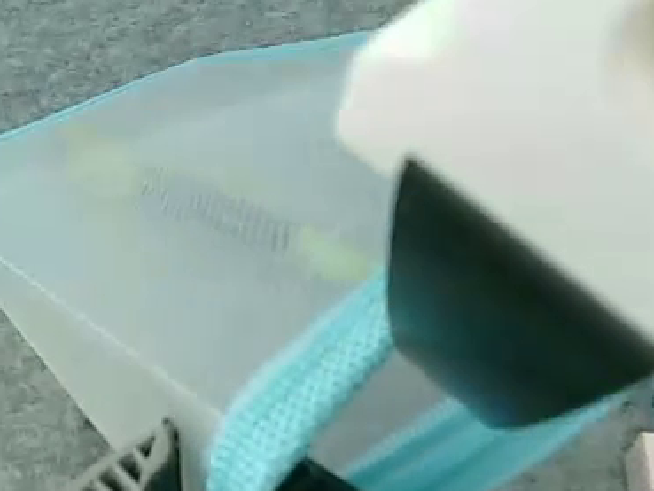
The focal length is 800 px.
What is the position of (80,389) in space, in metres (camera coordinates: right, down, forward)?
(-0.065, 0.038, 0.206)

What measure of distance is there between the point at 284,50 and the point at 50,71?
9.2cm

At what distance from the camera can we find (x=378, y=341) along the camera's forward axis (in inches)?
4.34

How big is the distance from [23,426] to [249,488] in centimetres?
12.8

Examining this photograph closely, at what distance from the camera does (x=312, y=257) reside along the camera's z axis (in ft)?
0.685

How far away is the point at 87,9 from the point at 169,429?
0.256 meters

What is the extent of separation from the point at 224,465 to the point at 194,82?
0.200 metres

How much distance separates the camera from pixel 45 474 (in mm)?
197

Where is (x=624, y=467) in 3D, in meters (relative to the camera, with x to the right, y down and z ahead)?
(0.073, 0.054, 0.197)

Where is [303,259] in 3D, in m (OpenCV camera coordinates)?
(-0.006, 0.004, 0.208)

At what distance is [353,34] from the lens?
0.322m

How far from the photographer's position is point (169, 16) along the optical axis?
334mm

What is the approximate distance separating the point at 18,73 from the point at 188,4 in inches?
2.99

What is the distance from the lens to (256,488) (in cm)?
10.2

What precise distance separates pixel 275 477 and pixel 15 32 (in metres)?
0.279

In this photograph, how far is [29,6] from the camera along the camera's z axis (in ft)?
1.115

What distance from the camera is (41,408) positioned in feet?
0.691

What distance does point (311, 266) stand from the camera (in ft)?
0.674
